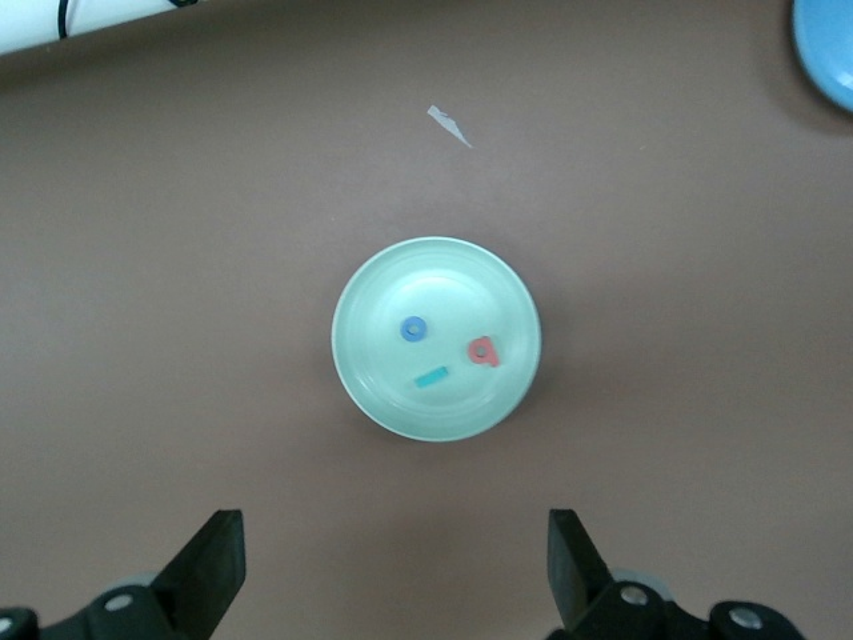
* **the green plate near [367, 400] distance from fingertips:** 34.9 centimetres
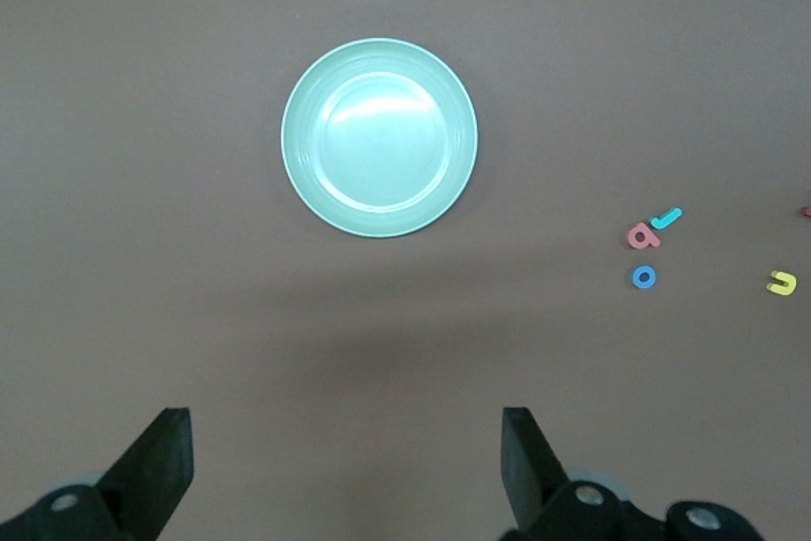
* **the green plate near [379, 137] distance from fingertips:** 41.0 centimetres
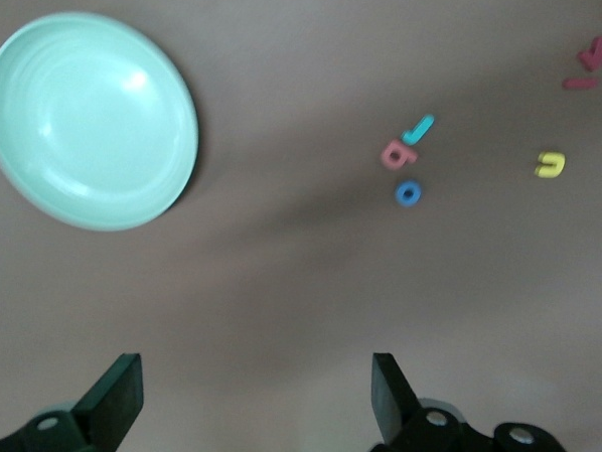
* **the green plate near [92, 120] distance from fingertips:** 31.9 centimetres
